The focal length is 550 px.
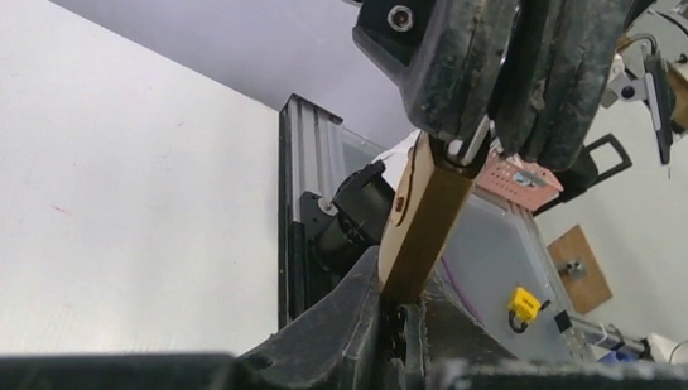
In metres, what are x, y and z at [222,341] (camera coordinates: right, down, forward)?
(-0.108, 0.133, 0.516)

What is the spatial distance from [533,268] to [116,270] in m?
0.727

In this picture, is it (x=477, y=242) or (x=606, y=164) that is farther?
(x=606, y=164)

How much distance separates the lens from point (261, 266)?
603 millimetres

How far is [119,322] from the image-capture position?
474 mm

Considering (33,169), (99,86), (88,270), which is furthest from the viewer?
(99,86)

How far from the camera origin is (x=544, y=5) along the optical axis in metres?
0.075

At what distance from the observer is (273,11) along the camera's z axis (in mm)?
763

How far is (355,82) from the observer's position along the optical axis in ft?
2.787

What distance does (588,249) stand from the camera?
2649mm

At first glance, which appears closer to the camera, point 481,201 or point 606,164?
point 481,201

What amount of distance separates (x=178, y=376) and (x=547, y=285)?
3.323 ft

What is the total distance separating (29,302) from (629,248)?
2576 mm

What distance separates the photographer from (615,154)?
201.4cm

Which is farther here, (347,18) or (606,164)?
(606,164)

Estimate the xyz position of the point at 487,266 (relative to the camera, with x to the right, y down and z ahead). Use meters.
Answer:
(0.238, 0.119, 0.883)

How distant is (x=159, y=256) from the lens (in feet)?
1.767

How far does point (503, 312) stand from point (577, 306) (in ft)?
6.690

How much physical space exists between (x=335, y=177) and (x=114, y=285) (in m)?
0.359

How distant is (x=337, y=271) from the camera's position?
63.3cm

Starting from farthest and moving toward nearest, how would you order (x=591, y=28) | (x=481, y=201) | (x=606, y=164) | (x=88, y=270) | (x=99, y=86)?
(x=606, y=164) → (x=481, y=201) → (x=99, y=86) → (x=88, y=270) → (x=591, y=28)

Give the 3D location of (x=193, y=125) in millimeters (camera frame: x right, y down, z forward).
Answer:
(-178, -84, 692)

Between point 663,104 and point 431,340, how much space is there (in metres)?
0.757
